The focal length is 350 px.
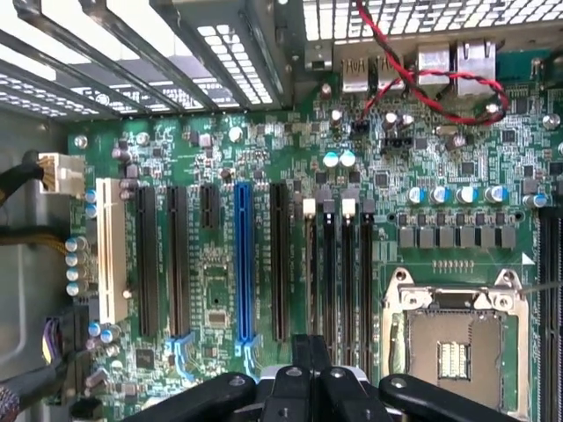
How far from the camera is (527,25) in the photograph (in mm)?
151

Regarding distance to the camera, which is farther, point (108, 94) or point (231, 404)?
point (108, 94)

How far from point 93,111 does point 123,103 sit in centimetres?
2.3

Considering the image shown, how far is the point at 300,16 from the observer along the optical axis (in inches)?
5.53

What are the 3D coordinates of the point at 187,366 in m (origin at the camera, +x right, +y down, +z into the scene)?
(-0.058, 0.094, 0.213)

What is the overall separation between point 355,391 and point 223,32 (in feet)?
0.374

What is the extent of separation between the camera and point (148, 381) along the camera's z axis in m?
0.217

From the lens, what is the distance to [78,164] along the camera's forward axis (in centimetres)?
21.3

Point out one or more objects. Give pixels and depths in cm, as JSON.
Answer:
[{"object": "socket", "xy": [452, 346], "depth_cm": 19.2}]

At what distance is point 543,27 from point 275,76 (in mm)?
120

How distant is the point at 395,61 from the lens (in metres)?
0.088

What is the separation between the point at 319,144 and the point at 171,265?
0.113 metres

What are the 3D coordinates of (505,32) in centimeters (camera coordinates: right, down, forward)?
(10.1, -8.2, 15.4)

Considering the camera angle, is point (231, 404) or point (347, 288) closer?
point (231, 404)

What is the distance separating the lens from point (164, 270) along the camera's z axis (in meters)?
0.213

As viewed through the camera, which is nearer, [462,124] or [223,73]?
[223,73]

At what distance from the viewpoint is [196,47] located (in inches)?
4.81

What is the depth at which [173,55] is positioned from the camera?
13.3cm
